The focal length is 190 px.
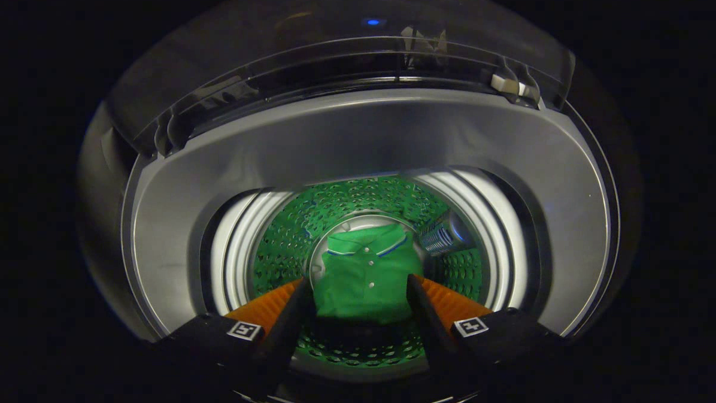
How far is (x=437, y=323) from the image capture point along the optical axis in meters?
0.076

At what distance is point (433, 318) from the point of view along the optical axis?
0.269 ft

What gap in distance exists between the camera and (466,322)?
6.6 cm

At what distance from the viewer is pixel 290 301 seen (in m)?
0.107

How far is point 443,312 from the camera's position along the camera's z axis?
88 millimetres
